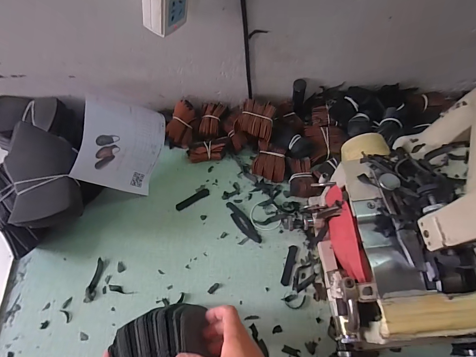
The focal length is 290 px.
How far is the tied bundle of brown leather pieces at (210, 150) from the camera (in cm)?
56.3
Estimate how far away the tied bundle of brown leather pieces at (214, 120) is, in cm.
57.2
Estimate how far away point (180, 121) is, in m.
0.553
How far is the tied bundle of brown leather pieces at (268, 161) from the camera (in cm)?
54.5
